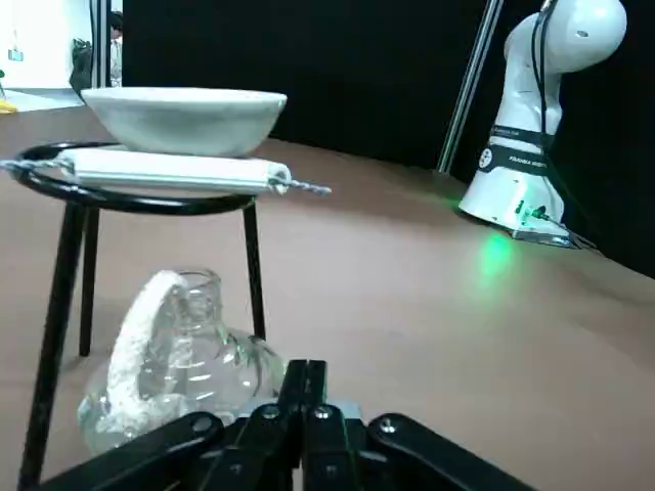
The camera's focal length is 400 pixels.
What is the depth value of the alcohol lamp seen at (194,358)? around 16.1 cm
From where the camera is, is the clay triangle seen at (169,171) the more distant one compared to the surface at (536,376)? no
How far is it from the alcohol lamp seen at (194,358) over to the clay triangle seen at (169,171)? around 7.9 cm
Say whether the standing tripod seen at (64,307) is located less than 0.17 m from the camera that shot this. yes
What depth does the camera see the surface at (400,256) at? around 49.4 cm
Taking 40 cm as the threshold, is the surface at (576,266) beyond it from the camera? yes
